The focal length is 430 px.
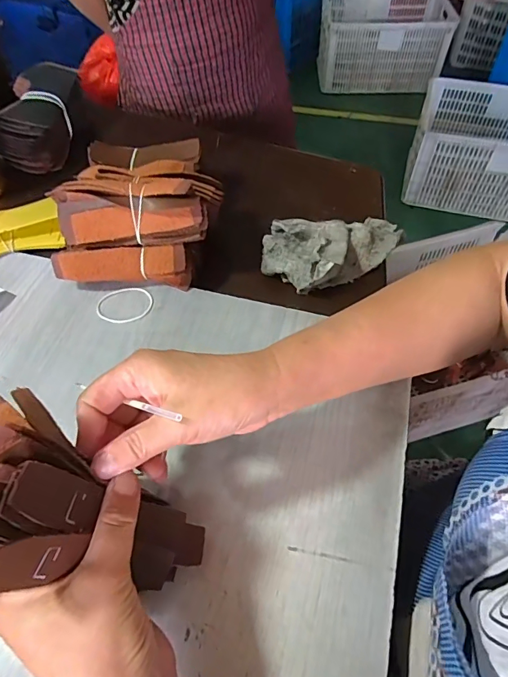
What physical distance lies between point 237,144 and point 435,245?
2.389 feet

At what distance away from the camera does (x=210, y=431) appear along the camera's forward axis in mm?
255

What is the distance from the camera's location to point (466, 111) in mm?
1676

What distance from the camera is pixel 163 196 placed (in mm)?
392

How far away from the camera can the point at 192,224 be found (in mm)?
398

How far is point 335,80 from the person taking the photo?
2100 millimetres

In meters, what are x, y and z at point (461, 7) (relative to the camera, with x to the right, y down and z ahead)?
(0.981, -1.564, 2.010)

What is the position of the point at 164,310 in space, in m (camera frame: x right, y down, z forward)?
(-0.090, -0.028, 0.424)

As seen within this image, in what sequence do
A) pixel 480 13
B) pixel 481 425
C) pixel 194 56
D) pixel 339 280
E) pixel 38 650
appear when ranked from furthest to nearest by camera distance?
pixel 480 13 → pixel 481 425 → pixel 194 56 → pixel 339 280 → pixel 38 650

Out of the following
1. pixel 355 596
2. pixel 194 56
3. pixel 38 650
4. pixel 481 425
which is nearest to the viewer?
pixel 38 650

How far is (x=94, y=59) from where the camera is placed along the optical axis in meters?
0.846

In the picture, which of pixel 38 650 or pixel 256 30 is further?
pixel 256 30

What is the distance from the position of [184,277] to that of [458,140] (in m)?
1.395

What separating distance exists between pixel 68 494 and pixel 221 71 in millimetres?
730

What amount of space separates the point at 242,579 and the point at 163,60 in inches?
28.60

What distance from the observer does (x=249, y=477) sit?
13.15 inches

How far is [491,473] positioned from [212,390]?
6.75 inches

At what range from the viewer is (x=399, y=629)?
299 mm

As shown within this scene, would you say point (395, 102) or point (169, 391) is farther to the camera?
point (395, 102)

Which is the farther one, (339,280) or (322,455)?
(339,280)

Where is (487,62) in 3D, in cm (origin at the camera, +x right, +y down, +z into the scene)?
(118.1, -139.4, 215.1)

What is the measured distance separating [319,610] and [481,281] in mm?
264

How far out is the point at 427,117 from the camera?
172.7cm
